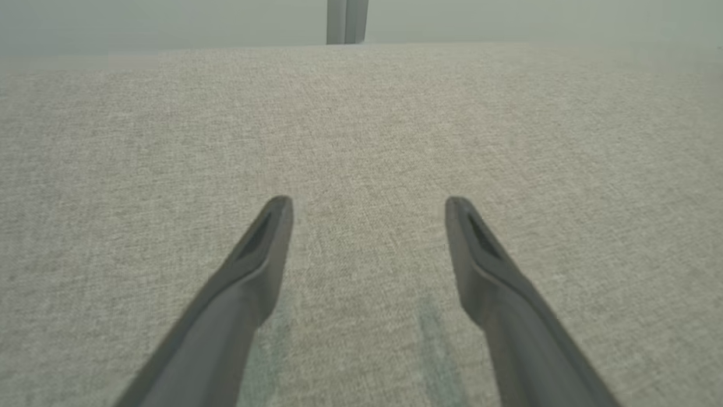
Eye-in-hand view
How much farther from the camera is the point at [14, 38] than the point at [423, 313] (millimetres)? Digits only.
306
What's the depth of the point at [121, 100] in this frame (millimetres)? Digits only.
191
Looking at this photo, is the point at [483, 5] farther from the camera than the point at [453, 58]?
Yes
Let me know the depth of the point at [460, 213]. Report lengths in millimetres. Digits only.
102
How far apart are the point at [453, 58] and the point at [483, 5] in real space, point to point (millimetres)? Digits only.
416
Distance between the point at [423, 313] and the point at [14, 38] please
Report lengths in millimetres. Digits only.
583
